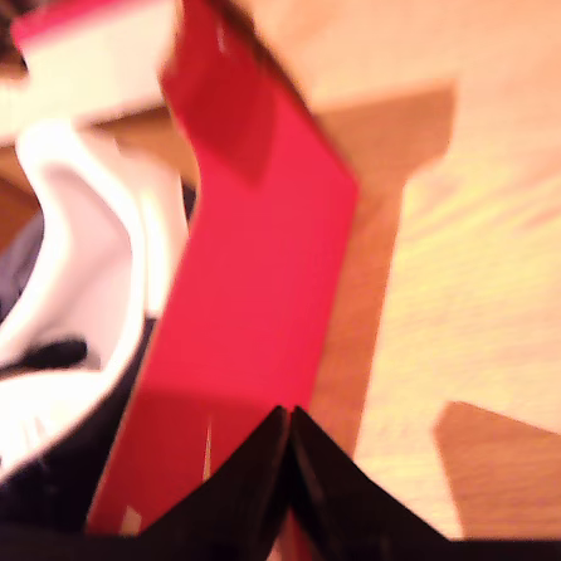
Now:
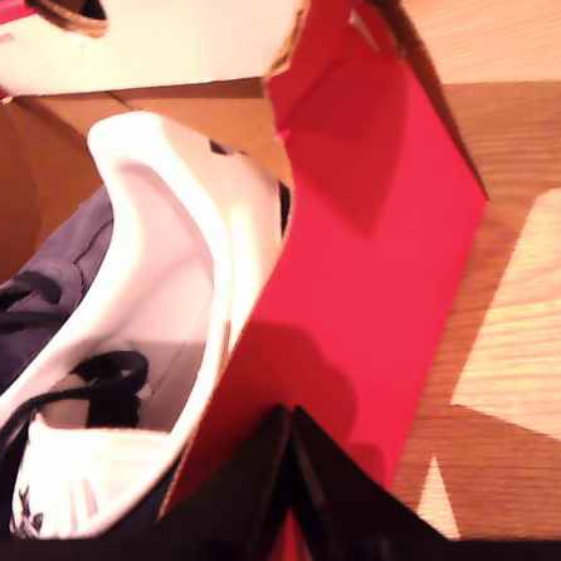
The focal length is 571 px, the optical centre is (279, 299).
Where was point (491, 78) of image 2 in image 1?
[367, 92]
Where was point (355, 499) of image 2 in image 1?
on the gripper
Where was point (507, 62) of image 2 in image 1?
[378, 79]
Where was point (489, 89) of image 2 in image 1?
[367, 101]
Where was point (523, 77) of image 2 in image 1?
[391, 88]
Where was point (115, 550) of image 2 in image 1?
on the gripper
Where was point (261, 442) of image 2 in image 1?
on the gripper
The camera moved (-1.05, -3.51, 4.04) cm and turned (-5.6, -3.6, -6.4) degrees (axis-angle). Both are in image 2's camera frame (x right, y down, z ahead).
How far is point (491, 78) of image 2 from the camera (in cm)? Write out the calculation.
Same point in image 1: (367, 92)
Lens distortion: small
Without the rotation = (367, 92) rotated by (5.6, 3.6, 6.4) degrees = (436, 37)
Disparity in x = 436 - 491 = -55 px
Pixels from centre = 436 - 279 = 157 px
Depth = (focal length * move right - pixels from centre * move ahead) / disparity = (571 * (-1.05) - 157 * 4.04) / (-55) = (-599.55 - 634.28) / (-55) = -1233.83 / (-55) = 22.4 cm
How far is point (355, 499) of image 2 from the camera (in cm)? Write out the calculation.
Same point in image 1: it moves with the camera, so can't triangulate
Estimated depth: about 8.8 cm
